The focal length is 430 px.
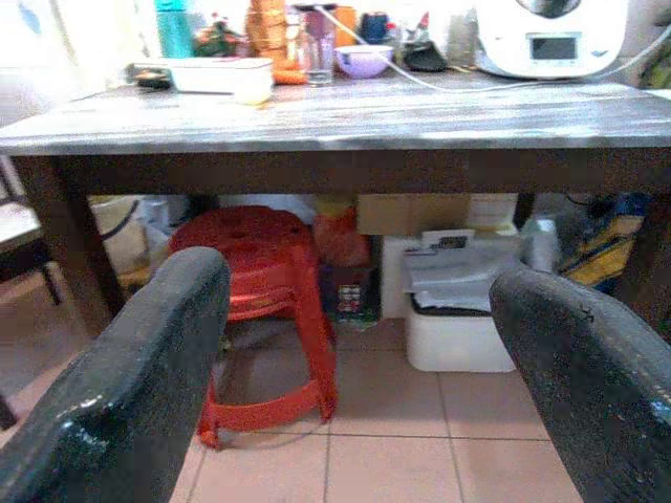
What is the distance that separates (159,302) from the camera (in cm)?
7.3

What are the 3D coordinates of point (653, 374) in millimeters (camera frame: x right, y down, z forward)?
(45, 18, 61)

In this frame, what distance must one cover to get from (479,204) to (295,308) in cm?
62.0

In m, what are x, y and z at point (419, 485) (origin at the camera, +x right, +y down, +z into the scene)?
(0.166, 0.495, 0.882)

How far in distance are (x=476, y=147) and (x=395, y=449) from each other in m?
0.70

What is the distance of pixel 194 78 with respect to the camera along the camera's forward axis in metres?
0.87

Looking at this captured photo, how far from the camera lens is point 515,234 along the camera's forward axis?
1.19m

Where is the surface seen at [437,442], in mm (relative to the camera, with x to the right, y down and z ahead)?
(221, 440, 960)

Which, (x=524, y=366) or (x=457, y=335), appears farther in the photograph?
(x=457, y=335)

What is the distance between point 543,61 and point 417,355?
73.8cm

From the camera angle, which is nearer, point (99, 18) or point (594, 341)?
point (594, 341)

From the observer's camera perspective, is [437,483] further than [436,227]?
No

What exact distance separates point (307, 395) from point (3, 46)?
49.63 inches

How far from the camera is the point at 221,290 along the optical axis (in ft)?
0.31

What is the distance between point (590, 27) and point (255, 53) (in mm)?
763

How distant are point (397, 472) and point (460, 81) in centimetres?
85.7

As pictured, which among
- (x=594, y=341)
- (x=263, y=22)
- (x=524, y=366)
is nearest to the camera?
(x=594, y=341)

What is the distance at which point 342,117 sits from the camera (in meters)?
0.67

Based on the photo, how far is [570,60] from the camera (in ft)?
2.85

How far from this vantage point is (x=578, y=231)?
3.922 feet

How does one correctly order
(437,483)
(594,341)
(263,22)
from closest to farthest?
(594,341)
(437,483)
(263,22)

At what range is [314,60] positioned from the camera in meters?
0.89

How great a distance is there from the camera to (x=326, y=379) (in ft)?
3.15
